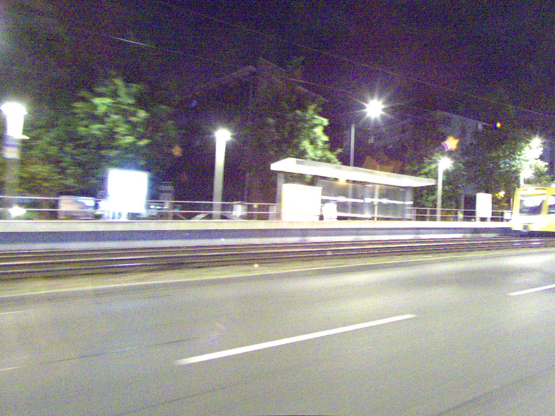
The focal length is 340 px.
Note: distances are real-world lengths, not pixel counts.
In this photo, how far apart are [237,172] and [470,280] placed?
1747 inches

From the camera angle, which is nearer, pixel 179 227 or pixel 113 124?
pixel 179 227

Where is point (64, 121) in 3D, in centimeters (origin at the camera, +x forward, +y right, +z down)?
(2841, -1690, -663)

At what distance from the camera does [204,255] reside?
10899mm

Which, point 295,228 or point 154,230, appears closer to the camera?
point 154,230

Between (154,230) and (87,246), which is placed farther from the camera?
(154,230)

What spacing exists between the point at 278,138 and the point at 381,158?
157 feet

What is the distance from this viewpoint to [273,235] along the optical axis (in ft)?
56.9

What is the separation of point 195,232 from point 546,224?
23.5m

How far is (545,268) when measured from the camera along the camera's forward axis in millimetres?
8590

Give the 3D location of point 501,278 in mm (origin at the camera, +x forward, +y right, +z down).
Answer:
(7194, 4925, 1491)

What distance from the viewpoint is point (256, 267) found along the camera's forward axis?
846cm

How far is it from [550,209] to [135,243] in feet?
85.5

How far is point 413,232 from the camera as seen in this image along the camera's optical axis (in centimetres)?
2153

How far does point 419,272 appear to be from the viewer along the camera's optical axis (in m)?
7.80

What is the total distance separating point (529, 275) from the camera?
25.3 feet

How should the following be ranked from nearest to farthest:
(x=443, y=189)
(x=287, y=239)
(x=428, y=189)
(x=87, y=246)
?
1. (x=87, y=246)
2. (x=287, y=239)
3. (x=428, y=189)
4. (x=443, y=189)

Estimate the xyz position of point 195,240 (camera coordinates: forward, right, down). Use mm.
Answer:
(15678, -3675, 1410)

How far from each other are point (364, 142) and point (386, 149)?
25.1 ft

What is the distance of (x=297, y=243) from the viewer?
47.9 feet

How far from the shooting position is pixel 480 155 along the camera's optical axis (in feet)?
145

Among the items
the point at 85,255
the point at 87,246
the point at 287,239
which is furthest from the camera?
the point at 287,239

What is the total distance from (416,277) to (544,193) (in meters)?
22.6
